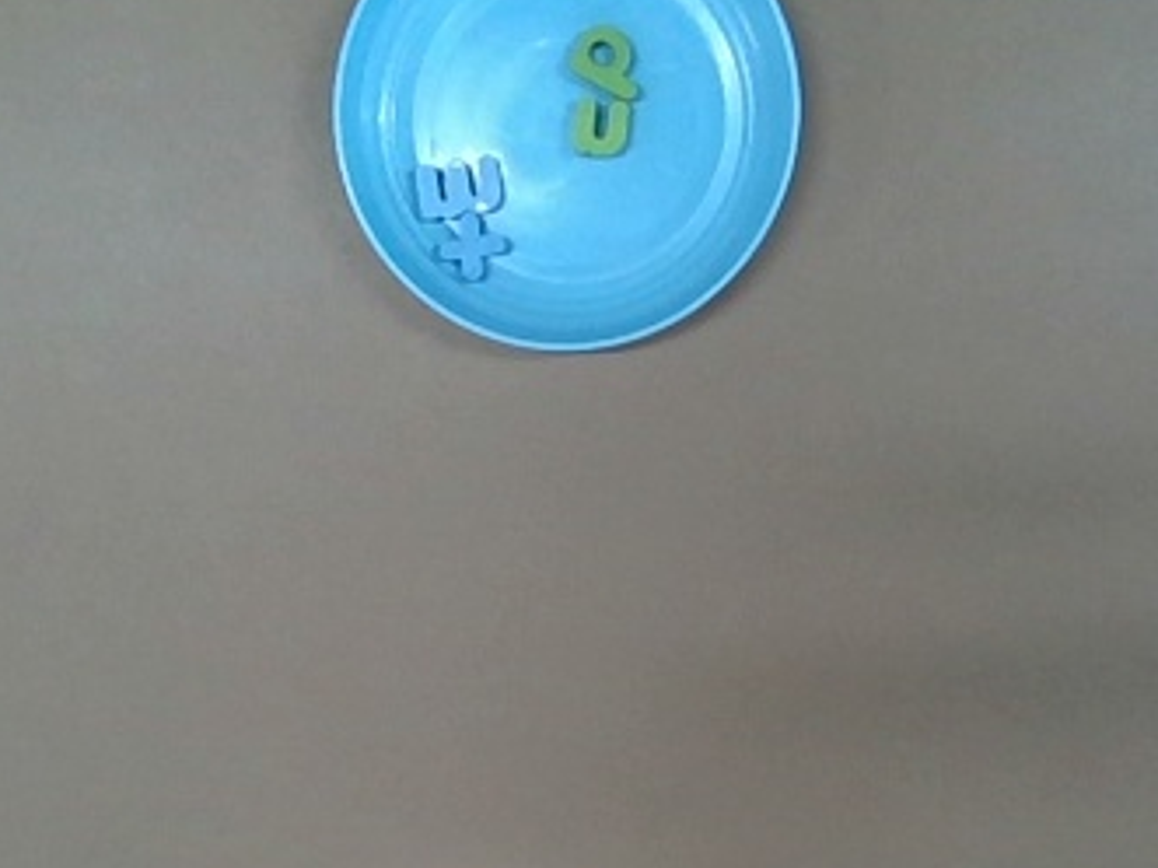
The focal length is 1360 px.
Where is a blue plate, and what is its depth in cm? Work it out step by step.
Location: (568, 64)
Edges: (337, 108), (799, 108)
Apparent size = 799 - 337 = 462 px
Real size ~ 19.9 cm
Depth = focal length * real size / apparent size = 1360 * 19.9 / 462 = 58.6 cm
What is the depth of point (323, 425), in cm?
63.4
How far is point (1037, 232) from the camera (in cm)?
60.5
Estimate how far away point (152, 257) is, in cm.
62.2
